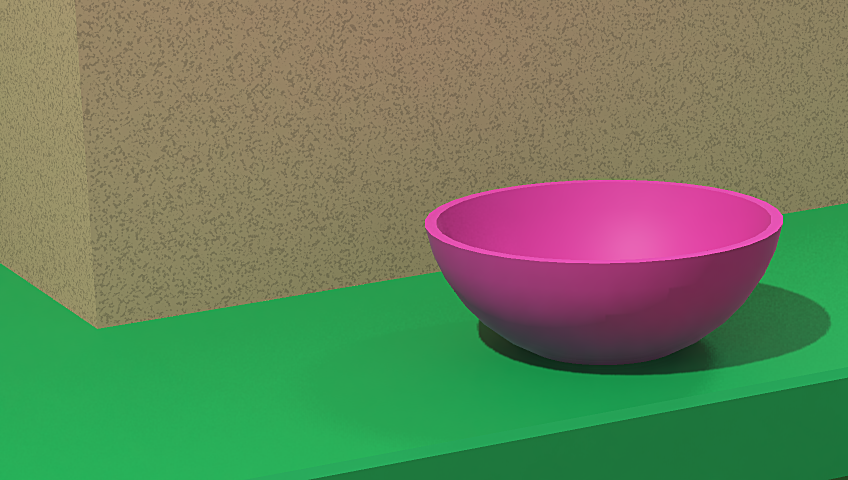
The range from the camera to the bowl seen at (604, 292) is 51.2 centimeters.
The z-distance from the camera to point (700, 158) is 67.4 centimeters.
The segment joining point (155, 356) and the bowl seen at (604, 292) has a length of 12.5 centimeters.
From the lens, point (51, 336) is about 58.1 centimeters away.
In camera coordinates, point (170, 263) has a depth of 59.3 centimeters.
